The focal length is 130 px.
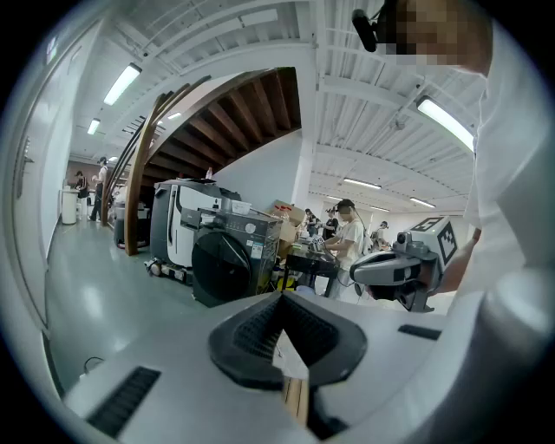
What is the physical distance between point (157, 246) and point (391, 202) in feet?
21.775

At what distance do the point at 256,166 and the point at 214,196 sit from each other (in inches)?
49.04

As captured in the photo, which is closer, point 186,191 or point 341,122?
point 186,191

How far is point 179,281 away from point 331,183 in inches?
189.05

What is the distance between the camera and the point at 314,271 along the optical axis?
3.708 feet

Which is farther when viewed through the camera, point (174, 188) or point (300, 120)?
point (300, 120)

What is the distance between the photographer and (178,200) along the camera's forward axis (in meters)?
1.059

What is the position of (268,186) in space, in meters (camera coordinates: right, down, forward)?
(-0.184, -0.650, 2.281)

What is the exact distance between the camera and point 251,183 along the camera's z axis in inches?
90.36

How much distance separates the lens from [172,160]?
1.632 meters

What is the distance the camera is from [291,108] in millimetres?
1683

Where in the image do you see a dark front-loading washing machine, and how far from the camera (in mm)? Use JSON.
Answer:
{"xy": [227, 261], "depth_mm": 806}

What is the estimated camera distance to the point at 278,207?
1626mm

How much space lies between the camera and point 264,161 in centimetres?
224.0

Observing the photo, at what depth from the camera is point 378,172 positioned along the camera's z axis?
112.34 inches

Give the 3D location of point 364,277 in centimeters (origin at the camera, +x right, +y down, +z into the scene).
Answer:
(11.6, 7.5, 15.0)

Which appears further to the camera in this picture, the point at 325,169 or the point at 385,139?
the point at 325,169

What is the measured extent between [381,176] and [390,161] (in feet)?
2.646
